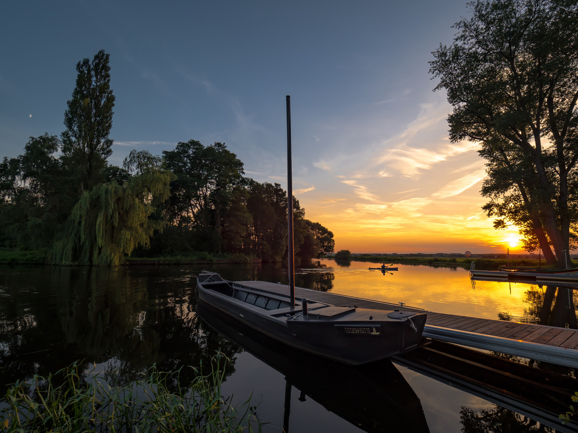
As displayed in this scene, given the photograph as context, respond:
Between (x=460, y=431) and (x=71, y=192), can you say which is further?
(x=71, y=192)

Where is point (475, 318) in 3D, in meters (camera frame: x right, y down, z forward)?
(4.53, 2.50, 6.66)

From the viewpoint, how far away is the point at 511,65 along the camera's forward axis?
1941 cm

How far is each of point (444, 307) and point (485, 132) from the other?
61.0ft

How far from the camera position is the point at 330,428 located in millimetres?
3492

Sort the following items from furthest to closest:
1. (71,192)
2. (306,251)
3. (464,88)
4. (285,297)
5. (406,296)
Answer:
(306,251), (71,192), (464,88), (406,296), (285,297)

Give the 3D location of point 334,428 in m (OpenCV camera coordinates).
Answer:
(0.59, 2.71, 3.48)

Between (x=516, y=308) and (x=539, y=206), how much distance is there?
11.9 metres

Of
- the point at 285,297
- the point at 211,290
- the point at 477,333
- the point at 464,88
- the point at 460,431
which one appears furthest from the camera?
the point at 464,88

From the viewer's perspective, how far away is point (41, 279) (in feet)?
52.7

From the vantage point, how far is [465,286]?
16844 millimetres

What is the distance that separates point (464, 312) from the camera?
943cm

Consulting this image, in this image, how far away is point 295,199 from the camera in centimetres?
6228

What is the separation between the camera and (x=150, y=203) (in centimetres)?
2905

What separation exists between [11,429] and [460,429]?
4.58 metres

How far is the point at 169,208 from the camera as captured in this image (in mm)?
41281

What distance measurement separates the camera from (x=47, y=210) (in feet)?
91.6

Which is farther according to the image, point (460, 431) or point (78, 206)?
point (78, 206)

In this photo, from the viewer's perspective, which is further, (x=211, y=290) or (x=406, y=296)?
(x=406, y=296)

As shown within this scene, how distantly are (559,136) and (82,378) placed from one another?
2796 cm

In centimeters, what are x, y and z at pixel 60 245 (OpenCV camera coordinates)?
(-1995, 257, 2386)

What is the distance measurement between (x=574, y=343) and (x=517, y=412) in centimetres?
222

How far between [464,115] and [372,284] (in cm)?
1451
